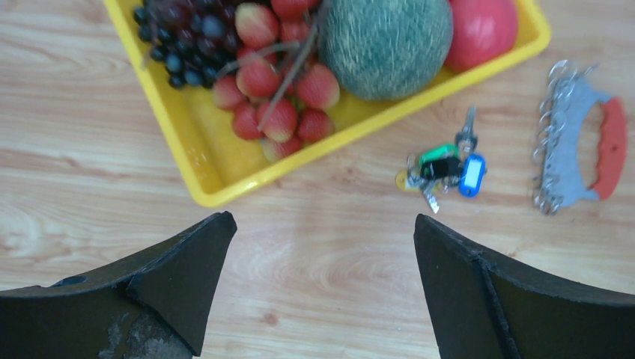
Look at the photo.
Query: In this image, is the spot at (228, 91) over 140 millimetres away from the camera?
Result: yes
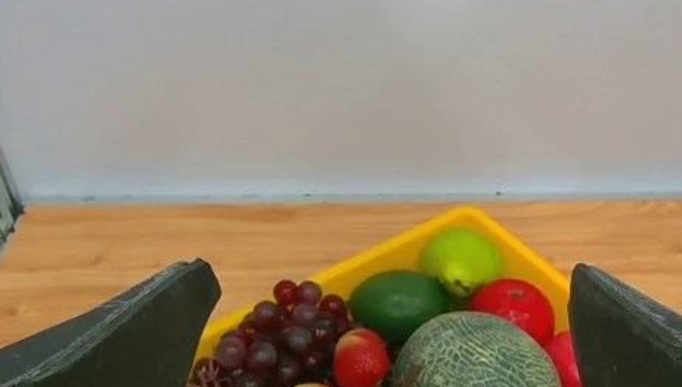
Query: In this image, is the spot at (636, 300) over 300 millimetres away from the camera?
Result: no
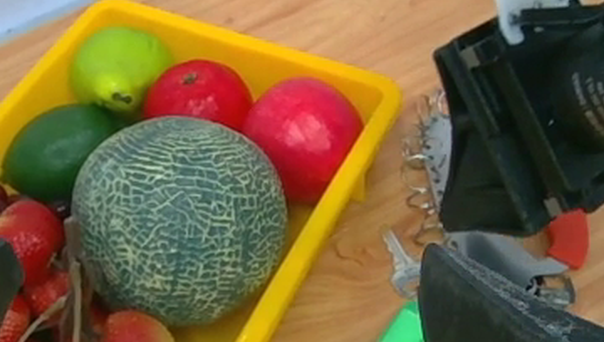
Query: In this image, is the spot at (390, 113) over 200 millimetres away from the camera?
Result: yes
